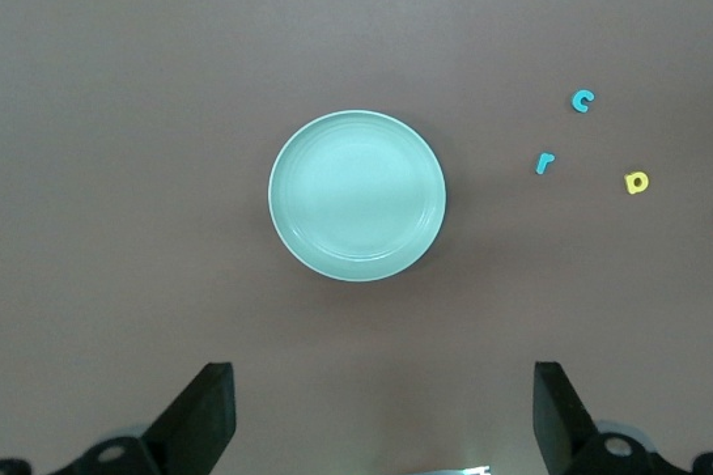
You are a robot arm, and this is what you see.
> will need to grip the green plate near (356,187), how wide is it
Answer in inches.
7.8 in
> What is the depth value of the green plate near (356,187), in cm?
58.7 cm
